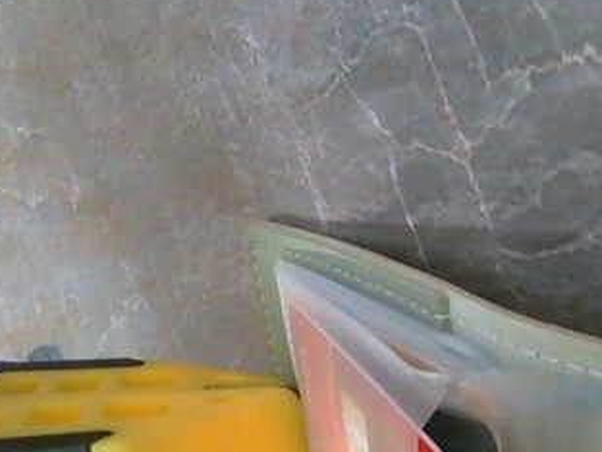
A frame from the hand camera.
3D distance between point (429, 105) and point (334, 313) ... 0.03 metres
3D distance between point (8, 182) and point (47, 56) ... 0.08 metres
3D distance between point (365, 103) and point (357, 437) ... 0.05 metres
measured depth of point (334, 313) ... 0.11 metres
